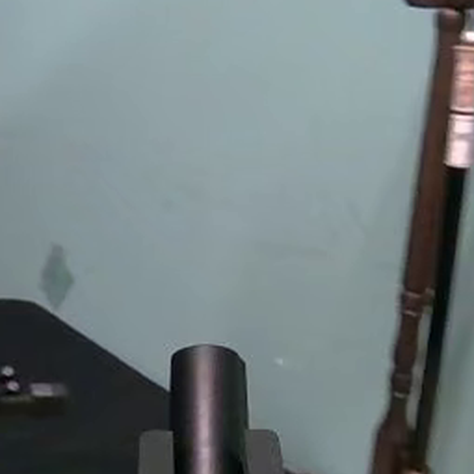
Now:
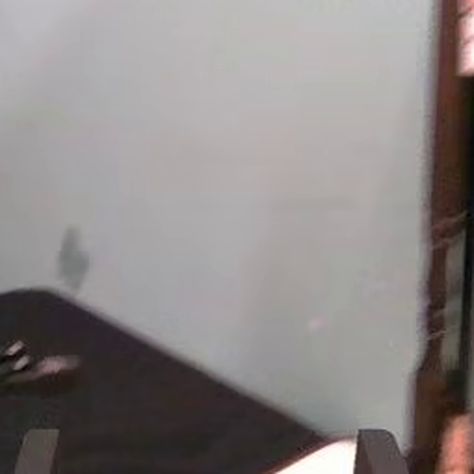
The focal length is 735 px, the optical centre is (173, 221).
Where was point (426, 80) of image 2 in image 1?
[414, 152]
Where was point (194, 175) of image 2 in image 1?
[184, 210]
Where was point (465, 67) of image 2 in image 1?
[451, 160]
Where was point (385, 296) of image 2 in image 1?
[356, 346]
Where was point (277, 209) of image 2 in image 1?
[261, 252]
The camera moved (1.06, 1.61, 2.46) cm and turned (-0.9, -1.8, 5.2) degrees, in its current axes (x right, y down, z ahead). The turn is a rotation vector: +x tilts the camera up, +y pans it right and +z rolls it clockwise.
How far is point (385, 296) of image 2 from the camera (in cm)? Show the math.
In image 1: (356, 346)
Lens distortion: small
Without the rotation = (356, 346) rotated by (0.9, 1.8, -5.2) degrees = (390, 317)
Parallax in y = 317 - 296 = 21 px
Pixels from centre = 317 - 221 = 96 px
Depth = (focal length × move down - pixels from centre × move ahead) / parallax = (735 × 1.61 - 96 × 2.46) / 21 = (1183.35 - 236.16) / 21 = 947.19 / 21 = 45.1 cm
